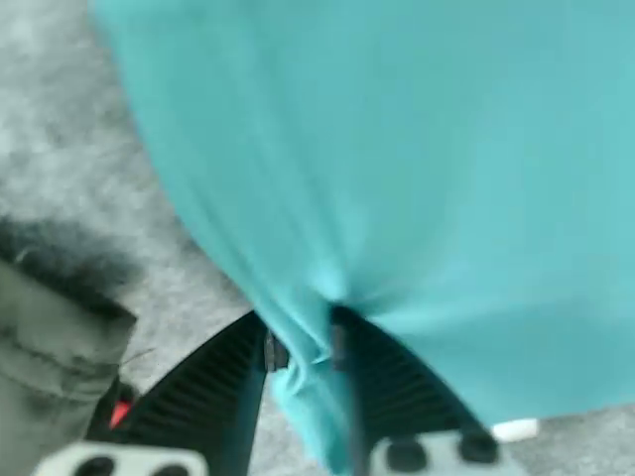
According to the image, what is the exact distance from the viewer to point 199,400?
94mm

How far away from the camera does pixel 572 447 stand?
0.199m

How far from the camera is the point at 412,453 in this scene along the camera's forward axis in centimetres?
7.4

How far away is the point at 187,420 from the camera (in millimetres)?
89
